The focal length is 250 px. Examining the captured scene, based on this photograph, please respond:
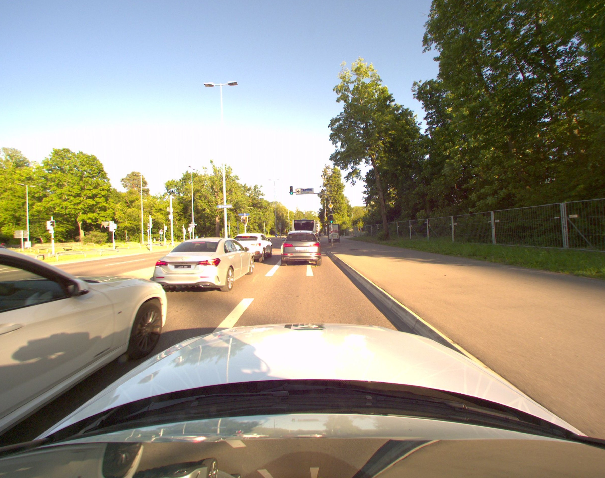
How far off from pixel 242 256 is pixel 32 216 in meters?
70.0

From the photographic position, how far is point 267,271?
9.92m

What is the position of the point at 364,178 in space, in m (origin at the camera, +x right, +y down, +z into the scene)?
(9.14, -8.79, 35.79)

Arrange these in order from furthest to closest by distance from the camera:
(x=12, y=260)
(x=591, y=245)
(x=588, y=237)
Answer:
1. (x=588, y=237)
2. (x=591, y=245)
3. (x=12, y=260)

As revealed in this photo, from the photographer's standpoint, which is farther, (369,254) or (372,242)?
(372,242)

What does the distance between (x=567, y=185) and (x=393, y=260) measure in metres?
7.91

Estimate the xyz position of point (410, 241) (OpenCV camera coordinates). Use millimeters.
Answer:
(8489, 207, 19312)

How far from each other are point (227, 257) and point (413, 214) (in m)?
25.4

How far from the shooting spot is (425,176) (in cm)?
2409

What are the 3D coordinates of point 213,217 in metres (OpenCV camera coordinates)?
(-23.44, -5.79, 64.57)

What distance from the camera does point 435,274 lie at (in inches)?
279

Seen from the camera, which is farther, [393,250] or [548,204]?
[393,250]

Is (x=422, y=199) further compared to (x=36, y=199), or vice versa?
(x=36, y=199)

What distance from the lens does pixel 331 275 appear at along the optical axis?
8.70m

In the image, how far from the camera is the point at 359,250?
16.5 meters

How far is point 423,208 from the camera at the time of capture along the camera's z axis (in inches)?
1056

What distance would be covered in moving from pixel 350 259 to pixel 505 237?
9247mm

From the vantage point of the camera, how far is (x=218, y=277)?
5933 millimetres

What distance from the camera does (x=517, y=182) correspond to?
14.6 meters

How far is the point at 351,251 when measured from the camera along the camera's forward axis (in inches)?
662

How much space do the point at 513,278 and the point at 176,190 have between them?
86.9 metres

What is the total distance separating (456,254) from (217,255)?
10.5 m

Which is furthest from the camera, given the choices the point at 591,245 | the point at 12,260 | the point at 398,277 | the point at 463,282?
the point at 591,245
